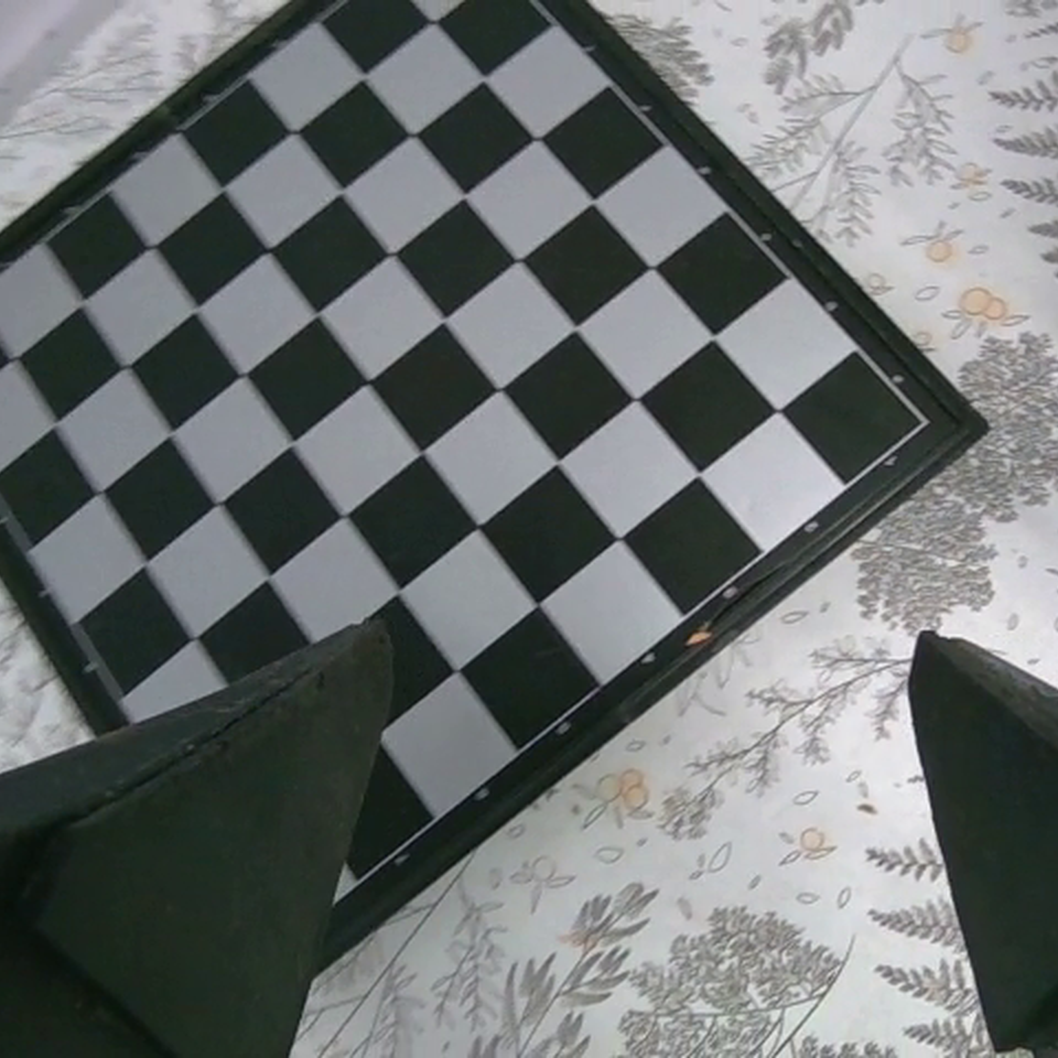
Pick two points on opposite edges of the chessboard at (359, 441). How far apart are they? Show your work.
Real size ≈ 31.3 cm
Endpoints: (64, 681), (723, 147)
Size in pixels = √((723 − 64)² + (681 − 147)²) = 848 px
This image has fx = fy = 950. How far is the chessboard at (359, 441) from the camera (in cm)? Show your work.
Depth = focal length × real size ÷ size in pixels = 950 × 31.3 ÷ 848 = 35.1 cm
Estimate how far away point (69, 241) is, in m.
0.380
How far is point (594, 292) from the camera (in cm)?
34.6
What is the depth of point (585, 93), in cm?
36.1
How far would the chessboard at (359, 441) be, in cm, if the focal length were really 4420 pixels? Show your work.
Depth = focal length × real size ÷ size in pixels = 4420 × 31.3 ÷ 848 = 163.1 cm
